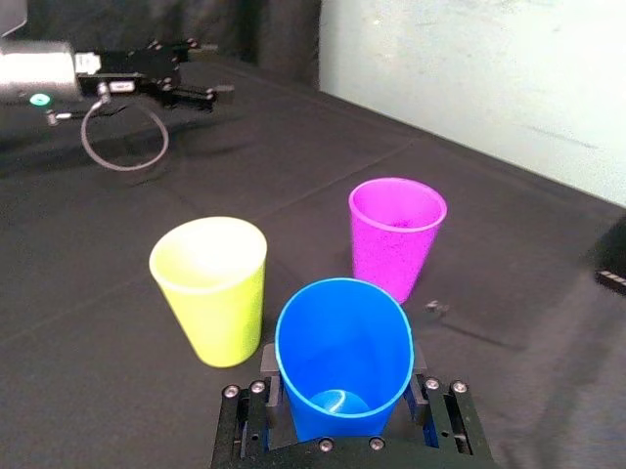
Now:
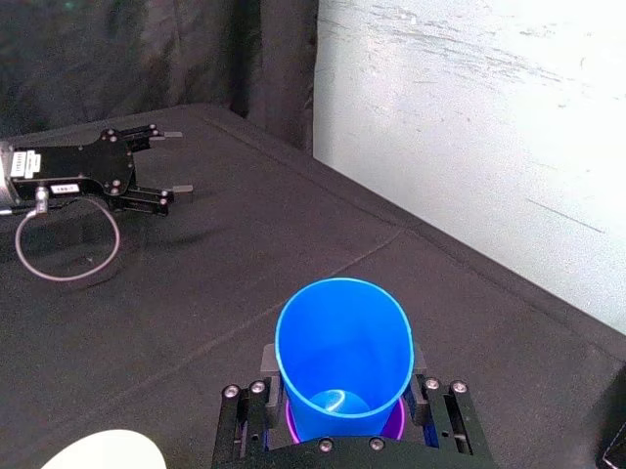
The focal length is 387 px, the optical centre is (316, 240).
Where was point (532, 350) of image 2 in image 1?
[534, 215]
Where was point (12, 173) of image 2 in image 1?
[77, 69]
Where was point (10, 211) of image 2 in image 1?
[69, 115]
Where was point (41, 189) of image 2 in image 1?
[102, 84]
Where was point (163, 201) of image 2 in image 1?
[209, 97]
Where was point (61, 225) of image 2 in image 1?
[104, 142]
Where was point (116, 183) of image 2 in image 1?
[168, 80]
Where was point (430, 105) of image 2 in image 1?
[432, 45]
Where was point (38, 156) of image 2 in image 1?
[97, 57]
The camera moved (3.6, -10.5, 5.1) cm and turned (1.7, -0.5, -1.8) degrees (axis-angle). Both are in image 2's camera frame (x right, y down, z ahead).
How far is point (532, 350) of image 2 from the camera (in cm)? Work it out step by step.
In image 1: (534, 215)
Lens distortion: small
Without the rotation = (534, 215) rotated by (-1.7, 0.5, 1.8) degrees = (539, 233)
Parallax in y = 233 - 350 = -117 px
Pixels from centre = 233 - 240 = -7 px
Depth = (focal length * move down - pixels from centre * move ahead) / parallax = (387 * (-10.5) - (-7) * 5.1) / (-117) = (-4063.5 - (-35.7)) / (-117) = -4027.8 / (-117) = 34.4 cm
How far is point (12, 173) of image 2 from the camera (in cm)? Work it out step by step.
In image 1: (77, 69)
Lens distortion: small
Without the rotation = (77, 69) rotated by (-1.7, 0.5, 1.8) degrees = (90, 76)
Parallax in y = 76 - 173 = -97 px
Pixels from centre = 76 - 240 = -164 px
Depth = (focal length * move down - pixels from centre * move ahead) / parallax = (387 * (-10.5) - (-164) * 5.1) / (-97) = (-4063.5 - (-836.4)) / (-97) = -3227.1 / (-97) = 33.3 cm
